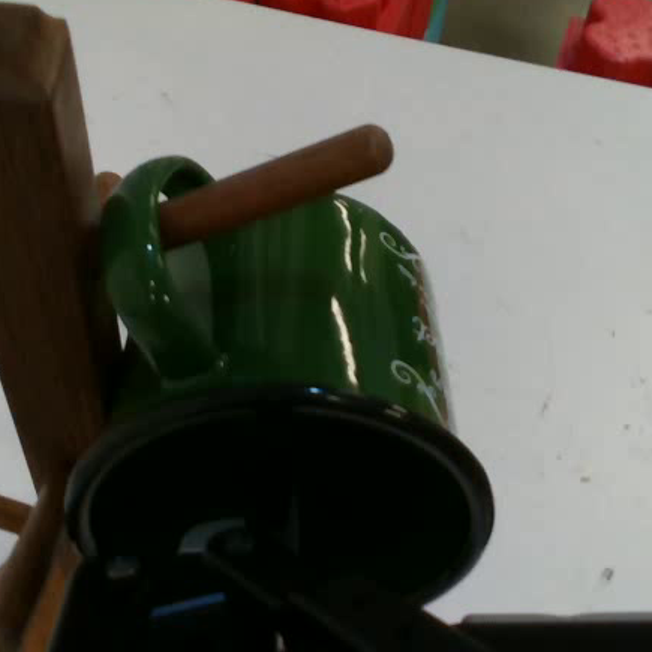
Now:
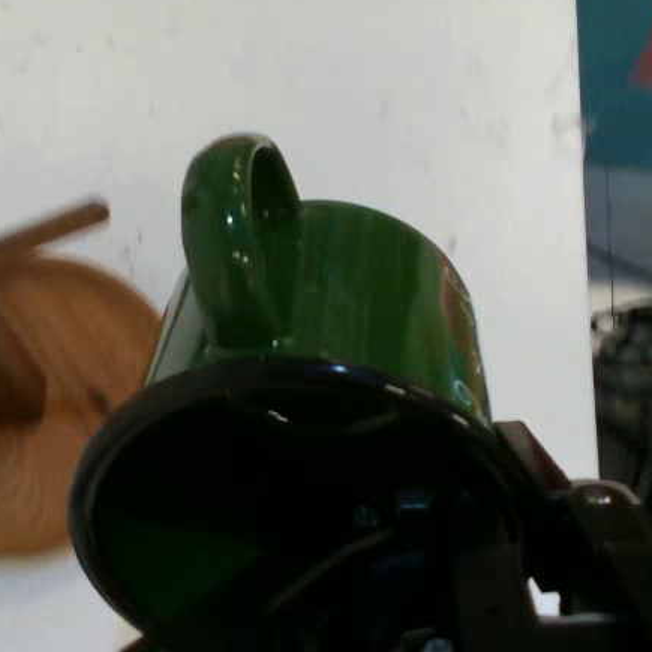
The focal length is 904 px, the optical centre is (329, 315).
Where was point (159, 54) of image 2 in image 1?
hidden
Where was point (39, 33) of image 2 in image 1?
hidden
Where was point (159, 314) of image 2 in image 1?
hidden
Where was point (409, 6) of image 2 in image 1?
[575, 309]
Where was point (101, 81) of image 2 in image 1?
hidden
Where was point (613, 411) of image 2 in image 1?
out of view
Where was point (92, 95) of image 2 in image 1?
hidden
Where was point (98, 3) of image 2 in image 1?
hidden
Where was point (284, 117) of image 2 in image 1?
hidden
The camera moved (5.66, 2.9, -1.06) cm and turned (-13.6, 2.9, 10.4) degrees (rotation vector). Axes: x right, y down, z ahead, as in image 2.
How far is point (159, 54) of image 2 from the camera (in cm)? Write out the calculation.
Same point in image 1: hidden, so can't triangulate
Estimated depth ≈ 51.9 cm
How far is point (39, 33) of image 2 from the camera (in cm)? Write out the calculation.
Same point in image 1: hidden, so can't triangulate
Estimated depth ≈ 52.7 cm
